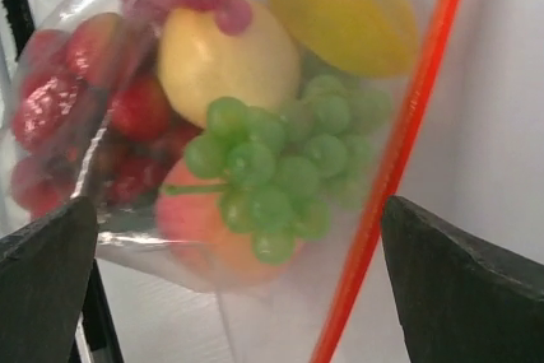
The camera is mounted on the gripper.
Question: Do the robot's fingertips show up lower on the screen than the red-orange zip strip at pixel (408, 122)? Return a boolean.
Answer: true

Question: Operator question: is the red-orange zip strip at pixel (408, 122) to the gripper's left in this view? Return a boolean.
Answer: false

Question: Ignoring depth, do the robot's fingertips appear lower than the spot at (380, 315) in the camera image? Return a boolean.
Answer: false

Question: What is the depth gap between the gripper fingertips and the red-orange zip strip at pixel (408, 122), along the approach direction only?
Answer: 8.1 cm

